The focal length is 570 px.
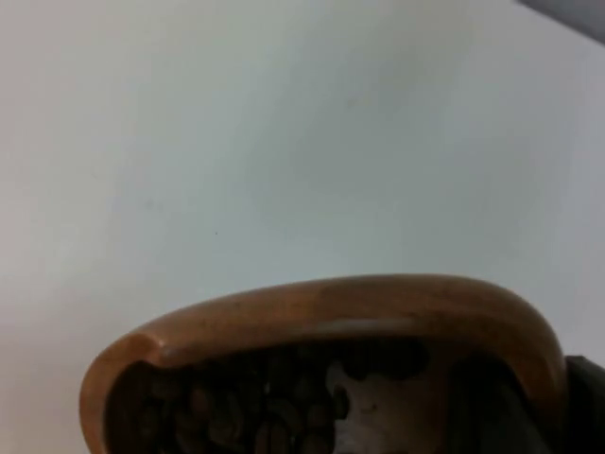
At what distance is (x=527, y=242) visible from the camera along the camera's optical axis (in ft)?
1.230

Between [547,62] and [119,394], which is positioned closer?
[119,394]

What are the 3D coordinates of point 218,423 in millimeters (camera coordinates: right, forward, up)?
(-15, 108, -33)

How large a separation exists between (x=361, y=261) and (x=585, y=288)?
144 mm

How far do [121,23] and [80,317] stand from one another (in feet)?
0.636

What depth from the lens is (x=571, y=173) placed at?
378 mm

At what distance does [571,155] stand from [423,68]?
112mm

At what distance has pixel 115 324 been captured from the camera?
369 millimetres

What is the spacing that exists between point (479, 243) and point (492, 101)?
9.4 centimetres

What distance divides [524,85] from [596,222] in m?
0.101

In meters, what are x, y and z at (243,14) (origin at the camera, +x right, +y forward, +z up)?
(-0.038, 0.384, 0.151)

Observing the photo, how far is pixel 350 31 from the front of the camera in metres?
0.384

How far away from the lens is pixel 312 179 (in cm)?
37.7

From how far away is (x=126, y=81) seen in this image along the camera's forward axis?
0.380 metres

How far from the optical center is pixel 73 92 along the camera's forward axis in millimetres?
379

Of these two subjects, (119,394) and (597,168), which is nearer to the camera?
(119,394)

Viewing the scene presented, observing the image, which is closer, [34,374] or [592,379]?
[592,379]

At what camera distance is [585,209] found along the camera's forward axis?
37.7 centimetres

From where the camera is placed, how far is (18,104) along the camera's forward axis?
0.379 meters

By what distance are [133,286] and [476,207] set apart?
228 millimetres

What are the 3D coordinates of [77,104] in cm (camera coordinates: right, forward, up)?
(-14.6, 37.9, 9.1)
